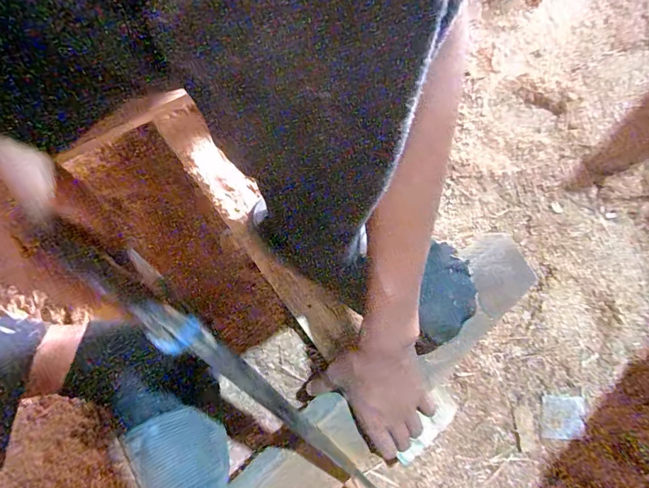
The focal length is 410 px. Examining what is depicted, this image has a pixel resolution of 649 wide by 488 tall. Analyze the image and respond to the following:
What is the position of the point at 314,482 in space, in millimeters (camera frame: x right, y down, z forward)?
(-11, 267, 463)

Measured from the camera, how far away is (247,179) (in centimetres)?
51.2

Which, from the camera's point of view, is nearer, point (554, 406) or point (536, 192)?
point (554, 406)

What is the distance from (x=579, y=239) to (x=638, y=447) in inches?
10.03

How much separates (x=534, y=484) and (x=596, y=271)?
0.266 metres

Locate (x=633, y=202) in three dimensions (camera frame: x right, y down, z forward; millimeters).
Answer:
(400, -54, 537)

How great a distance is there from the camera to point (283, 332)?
0.487m

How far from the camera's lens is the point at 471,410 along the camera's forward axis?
49.0 centimetres

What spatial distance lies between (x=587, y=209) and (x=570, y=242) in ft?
0.165

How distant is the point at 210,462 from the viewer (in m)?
0.402

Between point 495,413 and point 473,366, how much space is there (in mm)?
58

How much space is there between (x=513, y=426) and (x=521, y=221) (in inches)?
10.10

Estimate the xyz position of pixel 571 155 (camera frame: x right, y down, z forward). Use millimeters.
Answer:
(327, -117, 548)

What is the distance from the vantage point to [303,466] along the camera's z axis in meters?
0.463

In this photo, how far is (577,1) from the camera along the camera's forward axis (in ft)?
2.097

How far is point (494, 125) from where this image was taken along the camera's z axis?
573 millimetres

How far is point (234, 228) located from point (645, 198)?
523 millimetres

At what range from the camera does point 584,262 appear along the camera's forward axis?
528mm

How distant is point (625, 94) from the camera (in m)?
0.575

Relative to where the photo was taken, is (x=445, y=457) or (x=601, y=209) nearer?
(x=445, y=457)
